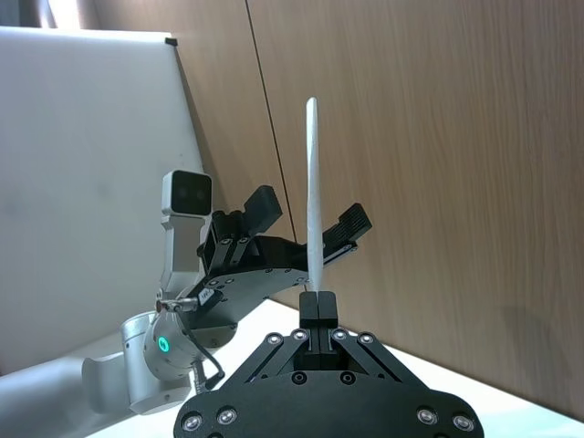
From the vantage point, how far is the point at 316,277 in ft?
0.609

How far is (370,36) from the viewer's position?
45.7 cm

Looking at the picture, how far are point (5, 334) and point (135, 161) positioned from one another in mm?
461

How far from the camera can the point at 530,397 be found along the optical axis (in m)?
0.425

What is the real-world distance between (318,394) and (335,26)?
0.511m

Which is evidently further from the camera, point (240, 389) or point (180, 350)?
point (180, 350)

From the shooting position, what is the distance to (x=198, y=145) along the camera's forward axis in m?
0.970

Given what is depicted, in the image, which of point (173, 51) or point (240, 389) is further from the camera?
point (173, 51)

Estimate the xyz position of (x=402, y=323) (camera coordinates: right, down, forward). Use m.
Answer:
(0.170, 0.163, 0.558)

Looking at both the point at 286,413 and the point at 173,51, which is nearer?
the point at 286,413

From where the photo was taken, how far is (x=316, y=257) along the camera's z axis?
0.190 meters

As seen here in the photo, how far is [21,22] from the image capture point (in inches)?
55.75

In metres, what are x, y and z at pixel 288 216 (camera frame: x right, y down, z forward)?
(-0.010, -0.005, 0.726)

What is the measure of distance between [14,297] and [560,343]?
0.951 meters

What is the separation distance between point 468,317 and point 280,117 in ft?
1.454

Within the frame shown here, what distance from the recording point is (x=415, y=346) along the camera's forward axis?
0.551 meters

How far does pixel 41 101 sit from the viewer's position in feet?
2.473
